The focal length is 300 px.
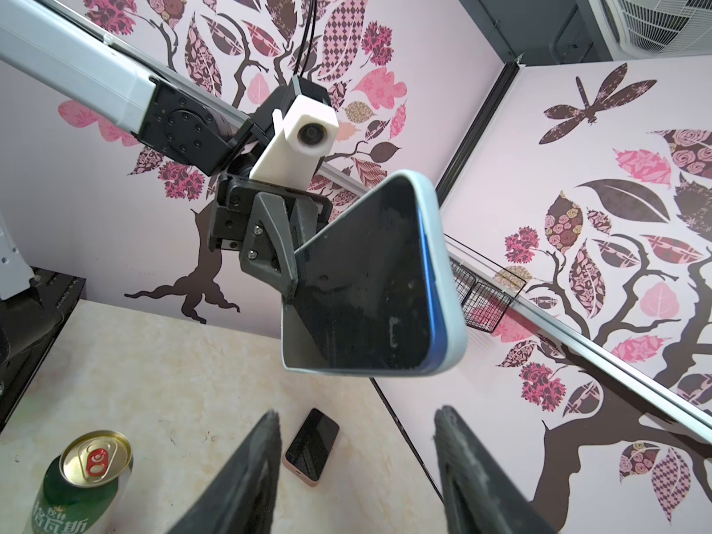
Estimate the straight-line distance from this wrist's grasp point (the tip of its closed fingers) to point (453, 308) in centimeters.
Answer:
4.7

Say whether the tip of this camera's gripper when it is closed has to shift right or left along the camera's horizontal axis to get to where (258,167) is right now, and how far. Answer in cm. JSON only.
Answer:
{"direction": "left", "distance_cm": 8.1}

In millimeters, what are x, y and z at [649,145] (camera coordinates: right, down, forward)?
(560, -215, 555)

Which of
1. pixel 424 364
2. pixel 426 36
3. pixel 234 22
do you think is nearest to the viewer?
pixel 424 364

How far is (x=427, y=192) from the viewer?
0.359ft

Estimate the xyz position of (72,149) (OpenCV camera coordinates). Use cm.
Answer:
(-52.5, -20.3, 55.3)

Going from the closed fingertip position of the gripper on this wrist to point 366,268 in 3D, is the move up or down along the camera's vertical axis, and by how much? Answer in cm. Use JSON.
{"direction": "up", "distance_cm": 4.7}

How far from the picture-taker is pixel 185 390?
54.3 cm

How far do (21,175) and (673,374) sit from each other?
3.746ft

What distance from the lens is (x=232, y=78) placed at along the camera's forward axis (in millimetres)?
602

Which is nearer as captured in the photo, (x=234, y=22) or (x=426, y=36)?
(x=234, y=22)

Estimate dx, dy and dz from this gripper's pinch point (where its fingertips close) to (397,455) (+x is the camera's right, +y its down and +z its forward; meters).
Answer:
(0.093, 0.349, 0.592)

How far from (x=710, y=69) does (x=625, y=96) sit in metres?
0.115

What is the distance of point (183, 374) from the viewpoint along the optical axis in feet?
1.866

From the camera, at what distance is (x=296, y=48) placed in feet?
2.048

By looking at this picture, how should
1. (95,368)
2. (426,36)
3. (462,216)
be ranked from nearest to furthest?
(95,368)
(426,36)
(462,216)

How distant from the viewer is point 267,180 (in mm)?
252

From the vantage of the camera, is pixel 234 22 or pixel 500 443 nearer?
pixel 234 22

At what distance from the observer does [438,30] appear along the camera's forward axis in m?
0.733

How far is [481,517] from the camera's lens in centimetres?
6.8

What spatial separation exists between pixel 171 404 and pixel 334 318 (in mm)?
493

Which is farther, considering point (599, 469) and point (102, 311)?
point (102, 311)

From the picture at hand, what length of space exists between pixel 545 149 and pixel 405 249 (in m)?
0.794

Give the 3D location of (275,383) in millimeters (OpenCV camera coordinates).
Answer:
(-179, 242, 680)

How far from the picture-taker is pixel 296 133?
0.213m

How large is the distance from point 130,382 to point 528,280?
790 mm

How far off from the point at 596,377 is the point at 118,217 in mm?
976
